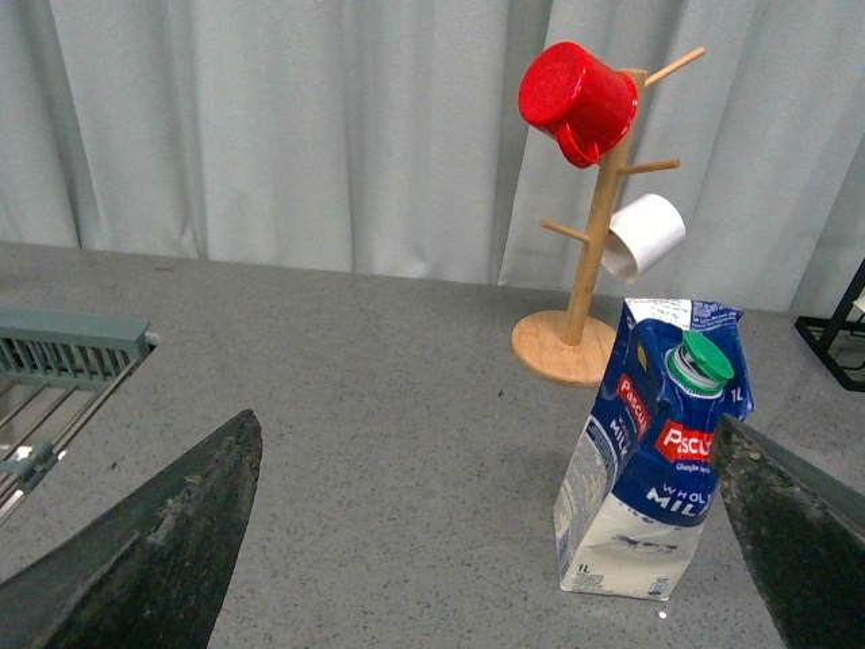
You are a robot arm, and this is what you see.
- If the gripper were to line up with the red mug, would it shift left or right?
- Right
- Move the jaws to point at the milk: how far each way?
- Right: 10.5 cm, down: 12.5 cm
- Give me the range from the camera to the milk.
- 27.6 cm
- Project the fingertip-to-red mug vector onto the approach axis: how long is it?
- 35.5 cm
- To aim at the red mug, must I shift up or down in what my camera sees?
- Up
